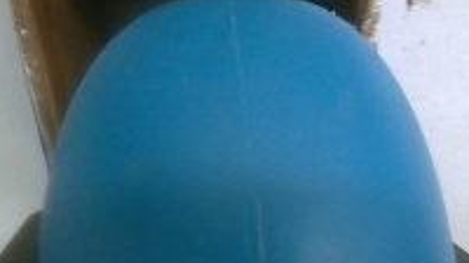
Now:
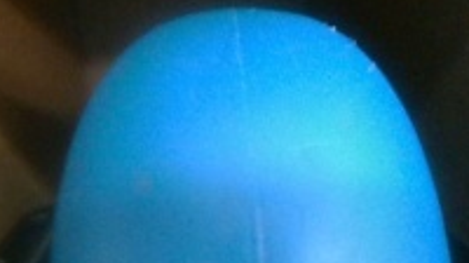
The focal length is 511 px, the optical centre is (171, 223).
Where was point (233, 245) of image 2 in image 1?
moved
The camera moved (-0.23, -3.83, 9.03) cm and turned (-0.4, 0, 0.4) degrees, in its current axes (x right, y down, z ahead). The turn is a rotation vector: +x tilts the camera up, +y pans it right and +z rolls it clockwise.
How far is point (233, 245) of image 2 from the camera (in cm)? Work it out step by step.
Match in image 1: it moved, so can't triangulate
Depth by eye ≈ 6.6 cm
